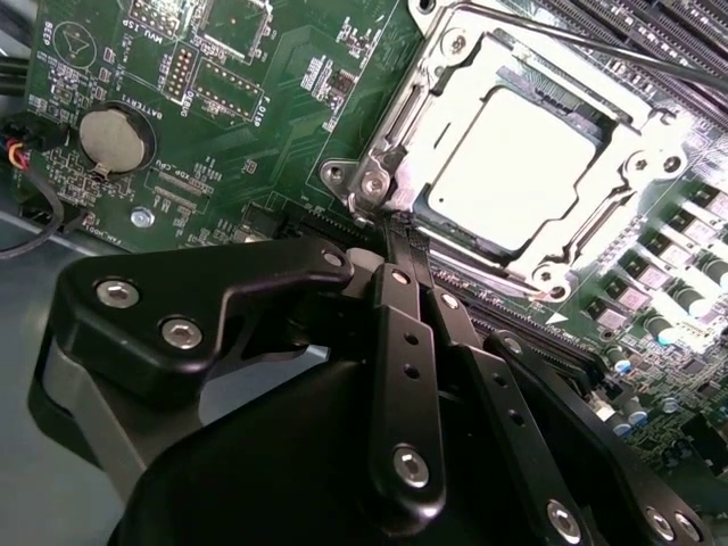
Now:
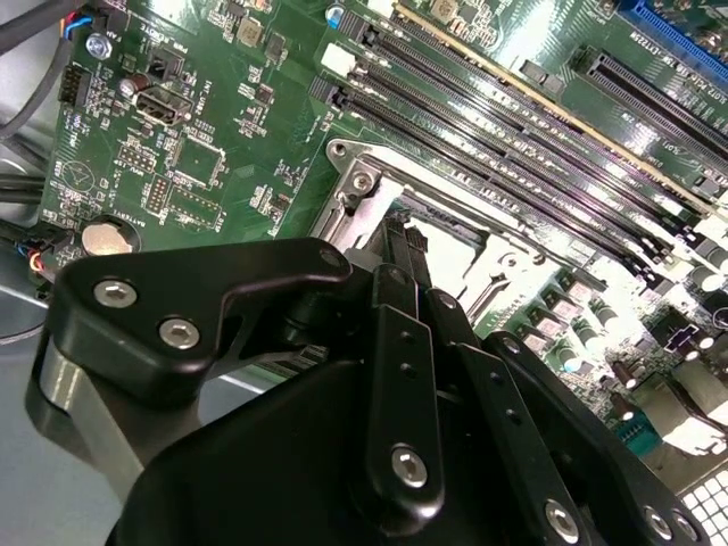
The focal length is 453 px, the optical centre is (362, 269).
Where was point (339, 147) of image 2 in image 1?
[426, 0]
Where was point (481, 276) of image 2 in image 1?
[598, 186]
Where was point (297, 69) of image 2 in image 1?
out of view
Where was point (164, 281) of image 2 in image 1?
on the gripper
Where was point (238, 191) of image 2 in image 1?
[287, 66]
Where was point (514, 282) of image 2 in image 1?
[639, 194]
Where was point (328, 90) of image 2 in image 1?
out of view
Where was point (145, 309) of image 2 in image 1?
on the gripper
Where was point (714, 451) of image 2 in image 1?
out of view
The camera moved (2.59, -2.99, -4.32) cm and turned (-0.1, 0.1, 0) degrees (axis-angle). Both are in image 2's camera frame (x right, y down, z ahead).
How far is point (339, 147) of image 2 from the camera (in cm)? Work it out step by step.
Same point in image 1: (426, 0)
Lens distortion: small
Without the rotation = (426, 0) rotated by (0.1, -0.1, 0) degrees = (425, -1)
Parallax in y = -1 - 147 = -148 px
Pixels from centre = -1 - 269 = -270 px
Depth = (focal length * move down - pixels from centre * move ahead) / parallax = (453 * (-2.99) - (-270) * (-4.32)) / (-148) = (-1354.47 - 1166.4) / (-148) = -2520.87 / (-148) = 17.0 cm
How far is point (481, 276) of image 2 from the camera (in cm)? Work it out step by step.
Same point in image 1: (598, 186)
Lens distortion: small
Without the rotation = (598, 186) rotated by (0.1, -0.1, 0) degrees = (597, 185)
Parallax in x = 597 - 481 = 116 px
Pixels from centre = 597 - 362 = 235 px
Depth = (focal length * move right - pixels from centre * move ahead) / parallax = (453 * 2.59 - 235 * (-4.32)) / 116 = (1173.27 - (-1015.2)) / 116 = 2188.47 / 116 = 18.9 cm
